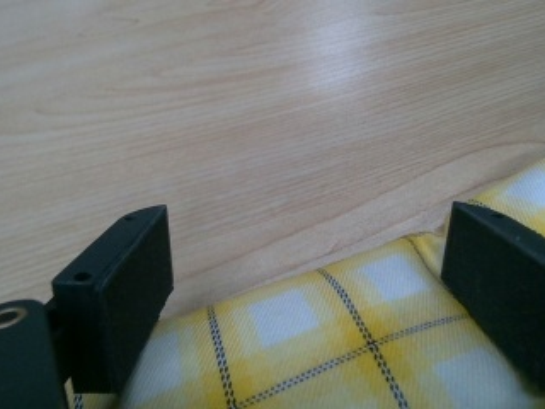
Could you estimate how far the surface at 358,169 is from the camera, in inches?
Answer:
5.4 inches.
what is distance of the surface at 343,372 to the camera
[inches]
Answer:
2.9 inches.
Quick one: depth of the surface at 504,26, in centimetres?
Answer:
18.2 centimetres.
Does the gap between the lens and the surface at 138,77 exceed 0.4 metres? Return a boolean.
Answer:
False
